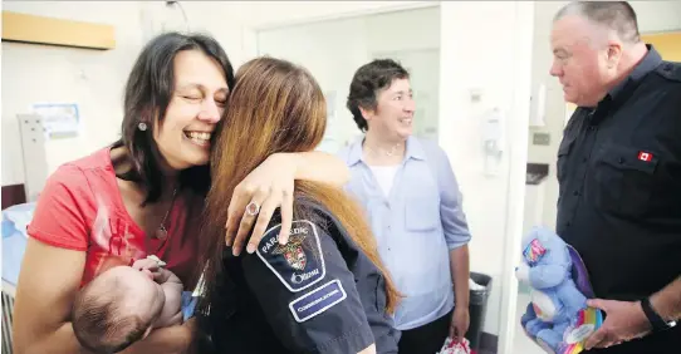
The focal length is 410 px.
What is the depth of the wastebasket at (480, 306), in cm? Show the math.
Opposite edges: (481, 273), (476, 352)
True span ≈ 37.7 cm
Span in pixels = √((481 - 476)² + (352 - 273)²) = 79 px
Depth = focal length · true span / span in pixels = 410 · 37.7 / 79 = 195.7 cm
